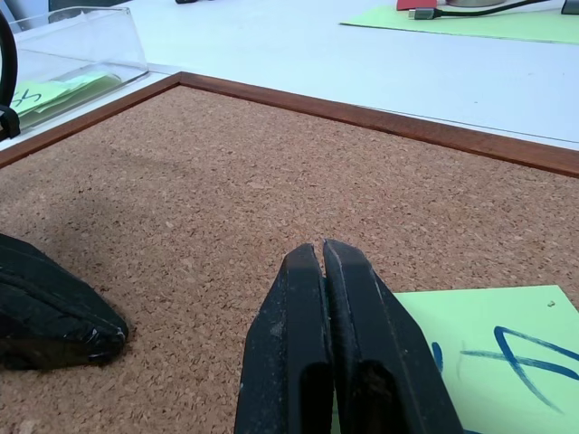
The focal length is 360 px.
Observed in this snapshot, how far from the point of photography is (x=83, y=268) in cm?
13.1

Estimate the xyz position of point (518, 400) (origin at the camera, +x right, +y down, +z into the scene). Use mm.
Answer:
(54, 43, 83)

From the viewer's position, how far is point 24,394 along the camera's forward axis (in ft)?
0.317

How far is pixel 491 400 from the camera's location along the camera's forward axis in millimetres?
83

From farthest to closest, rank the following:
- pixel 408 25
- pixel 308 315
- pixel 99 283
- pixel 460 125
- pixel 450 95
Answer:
pixel 408 25 > pixel 450 95 > pixel 460 125 > pixel 99 283 > pixel 308 315

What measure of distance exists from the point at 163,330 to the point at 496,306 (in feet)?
0.320

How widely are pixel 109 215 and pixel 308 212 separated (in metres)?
0.087

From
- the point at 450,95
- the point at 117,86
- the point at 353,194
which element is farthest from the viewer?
the point at 117,86

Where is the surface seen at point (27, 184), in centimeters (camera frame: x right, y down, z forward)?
(-13.2, -1.7, 18.1)

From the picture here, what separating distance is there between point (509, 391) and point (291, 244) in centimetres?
7.5

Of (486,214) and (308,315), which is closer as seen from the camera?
(308,315)

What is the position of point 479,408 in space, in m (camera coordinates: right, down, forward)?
(0.045, 0.044, 0.082)

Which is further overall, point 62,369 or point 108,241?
point 108,241

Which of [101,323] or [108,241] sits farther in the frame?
[108,241]

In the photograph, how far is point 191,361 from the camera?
0.324 ft

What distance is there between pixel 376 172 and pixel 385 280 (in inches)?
2.39

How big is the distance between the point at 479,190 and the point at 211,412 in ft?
0.407

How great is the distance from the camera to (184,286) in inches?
4.70

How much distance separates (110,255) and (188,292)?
0.040 meters

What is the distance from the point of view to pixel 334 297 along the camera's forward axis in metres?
0.076

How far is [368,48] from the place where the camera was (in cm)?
32.4

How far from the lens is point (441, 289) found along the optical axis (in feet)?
0.354

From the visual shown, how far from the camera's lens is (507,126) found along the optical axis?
19.8 centimetres
